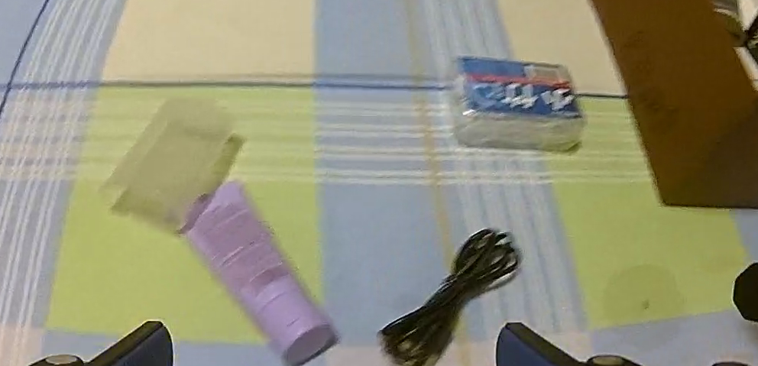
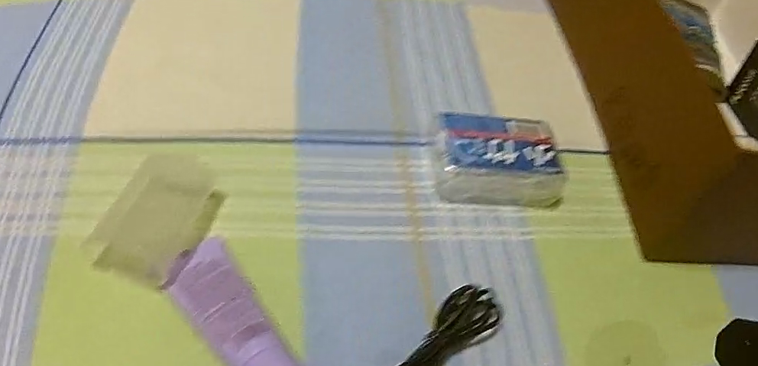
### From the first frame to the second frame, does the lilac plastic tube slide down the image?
yes

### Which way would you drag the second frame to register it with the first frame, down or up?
up

